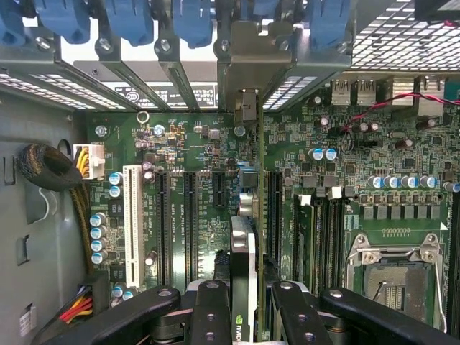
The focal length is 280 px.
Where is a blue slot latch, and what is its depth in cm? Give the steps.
Location: (193, 19)
Opposite edges: (172, 24), (212, 24)
Size in pixels = 212 − 172 = 40 px
Physical size ≈ 1.2 cm
Distance = focal length × physical size ÷ size in pixels = 280 × 1.2 ÷ 40 = 8.4 cm
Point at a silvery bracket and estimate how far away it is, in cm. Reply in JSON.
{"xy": [246, 72], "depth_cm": 10.8}
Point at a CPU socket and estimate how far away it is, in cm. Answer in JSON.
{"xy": [392, 272], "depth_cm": 21.7}
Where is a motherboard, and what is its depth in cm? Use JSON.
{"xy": [200, 143], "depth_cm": 20.7}
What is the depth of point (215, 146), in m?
0.207
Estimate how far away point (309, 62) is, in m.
0.099
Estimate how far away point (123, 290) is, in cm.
20.6
